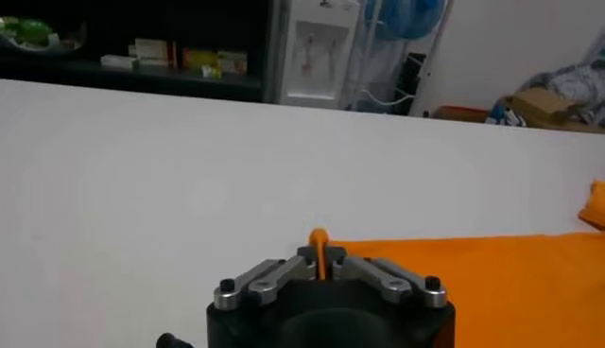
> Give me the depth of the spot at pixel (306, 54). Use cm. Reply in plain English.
The spot at pixel (306, 54) lies at roughly 135.5 cm from the camera.
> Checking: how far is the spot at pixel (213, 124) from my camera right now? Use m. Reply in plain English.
The depth of the spot at pixel (213, 124) is 0.372 m.
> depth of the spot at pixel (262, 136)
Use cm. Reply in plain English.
The camera is separated from the spot at pixel (262, 136) by 36.5 cm.
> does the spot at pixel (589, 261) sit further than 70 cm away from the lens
No
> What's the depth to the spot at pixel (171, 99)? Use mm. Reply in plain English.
The z-distance from the camera to the spot at pixel (171, 99) is 410 mm.
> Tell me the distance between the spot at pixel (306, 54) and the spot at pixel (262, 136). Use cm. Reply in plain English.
distance from the spot at pixel (306, 54) to the spot at pixel (262, 136) is roughly 110.8 cm
